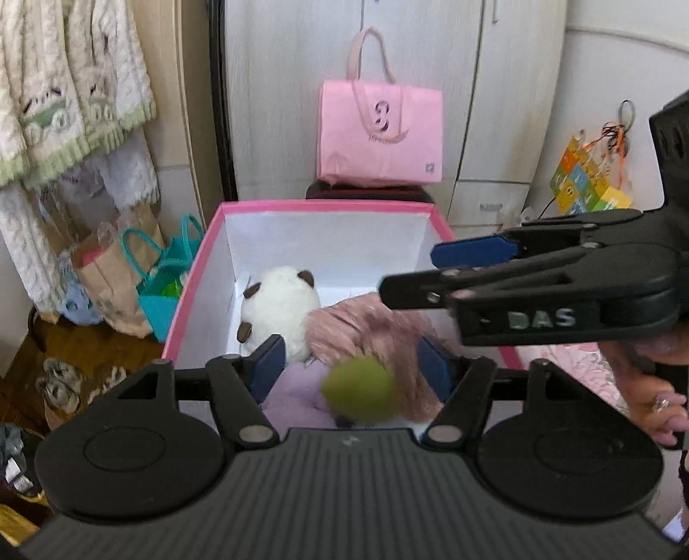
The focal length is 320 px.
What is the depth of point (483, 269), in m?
0.117
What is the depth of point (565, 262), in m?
0.101
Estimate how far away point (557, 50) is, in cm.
69.9
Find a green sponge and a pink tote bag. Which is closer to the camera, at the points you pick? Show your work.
Green sponge: pixel (360, 390), depth ≈ 18.5 cm
Pink tote bag: pixel (379, 133), depth ≈ 73.3 cm
Comparison: 18.5 < 73.3
Closer: green sponge
